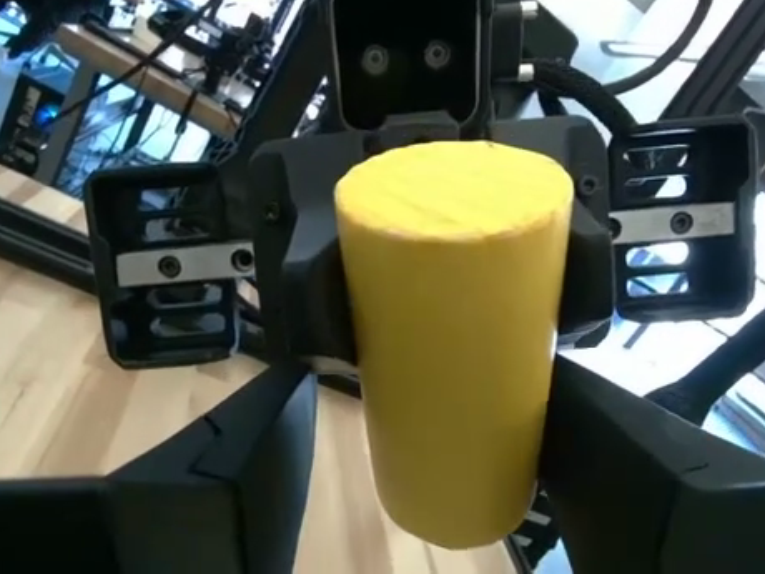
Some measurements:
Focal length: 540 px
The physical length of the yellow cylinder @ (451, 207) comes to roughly 0.064 m.
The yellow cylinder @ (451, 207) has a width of 0.027 m.
